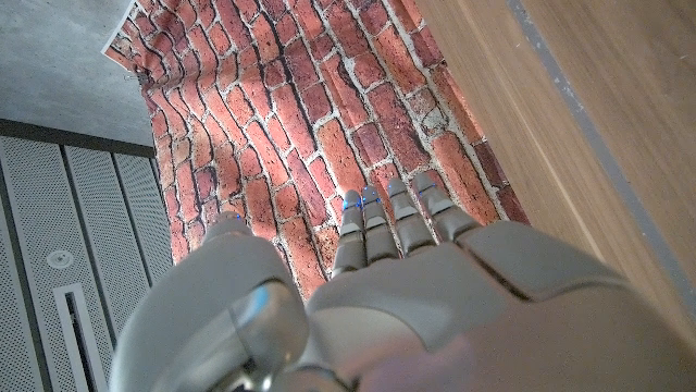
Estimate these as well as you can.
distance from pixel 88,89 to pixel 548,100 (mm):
1607
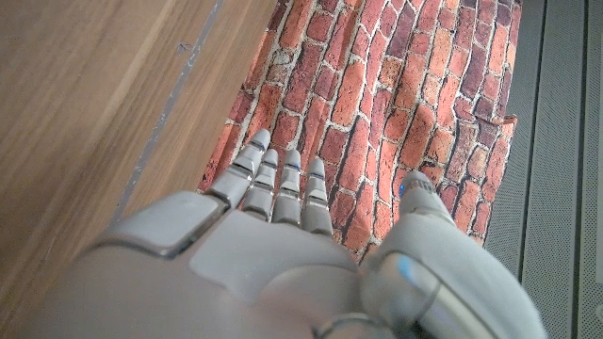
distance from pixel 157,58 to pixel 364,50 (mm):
555
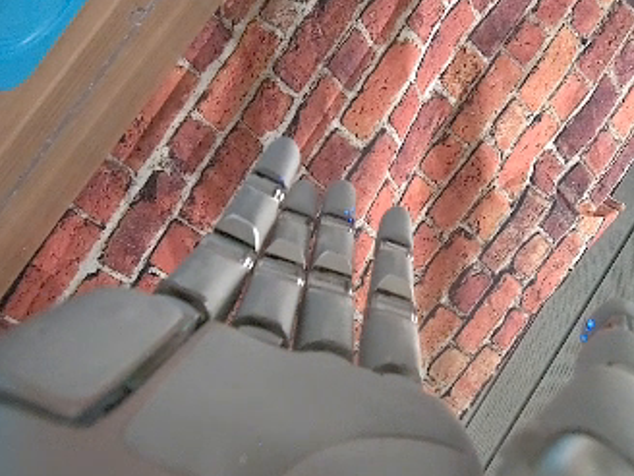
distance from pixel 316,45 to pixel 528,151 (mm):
467
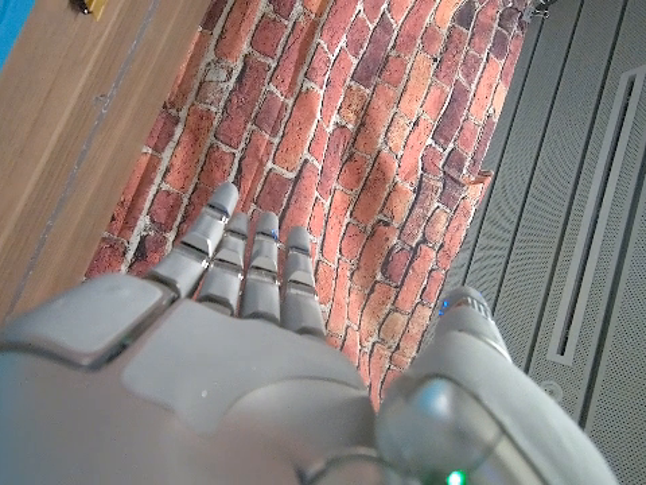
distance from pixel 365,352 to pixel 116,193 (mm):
710
